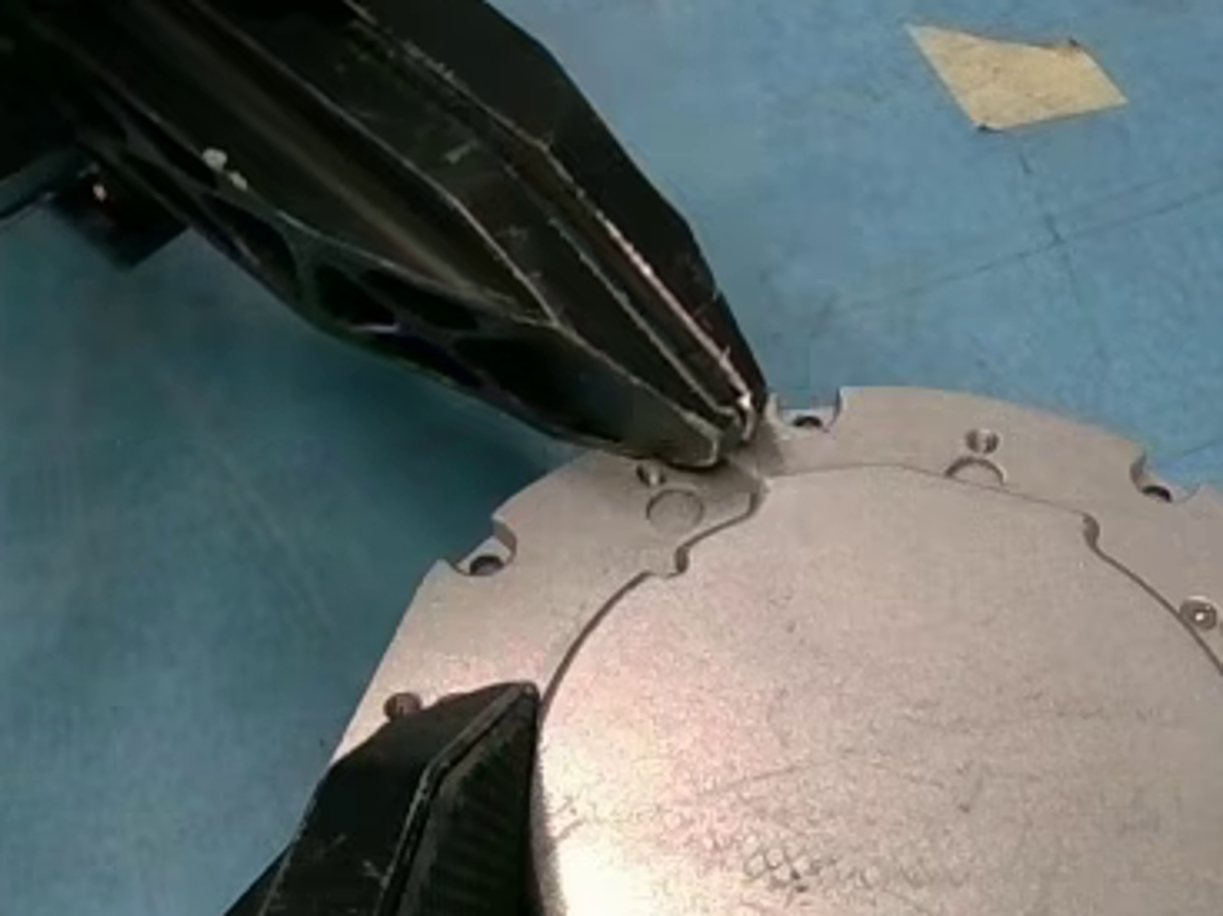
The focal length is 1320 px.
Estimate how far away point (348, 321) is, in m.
0.123
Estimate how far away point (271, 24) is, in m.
0.118
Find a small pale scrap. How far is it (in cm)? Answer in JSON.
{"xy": [1011, 84], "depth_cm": 20.5}
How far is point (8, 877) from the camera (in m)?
0.141
